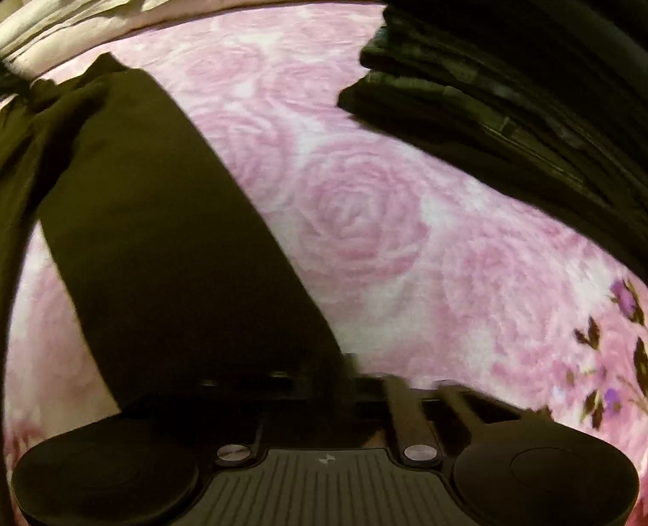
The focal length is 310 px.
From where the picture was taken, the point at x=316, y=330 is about fourteen centimetres away.
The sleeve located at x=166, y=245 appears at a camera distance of sixteen centimetres.
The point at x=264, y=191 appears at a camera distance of seventeen centimetres.
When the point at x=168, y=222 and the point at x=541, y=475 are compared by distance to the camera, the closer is the point at x=541, y=475.
